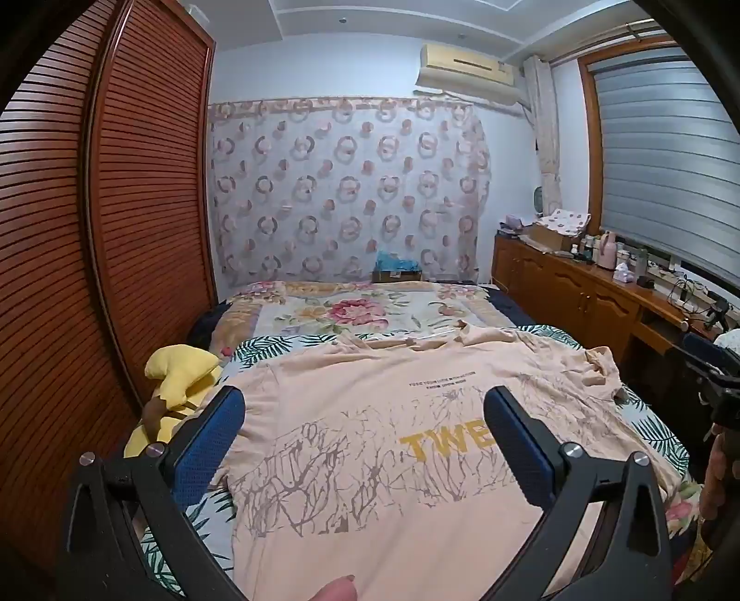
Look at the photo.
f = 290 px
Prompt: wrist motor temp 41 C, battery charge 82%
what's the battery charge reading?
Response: 82%

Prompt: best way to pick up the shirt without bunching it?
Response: Pinch both shoulders and lift evenly.

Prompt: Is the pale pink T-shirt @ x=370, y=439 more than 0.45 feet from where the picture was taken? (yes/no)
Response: Yes.

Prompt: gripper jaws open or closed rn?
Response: Open, jaws well apart.

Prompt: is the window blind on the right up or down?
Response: The blind is down, covering the window.

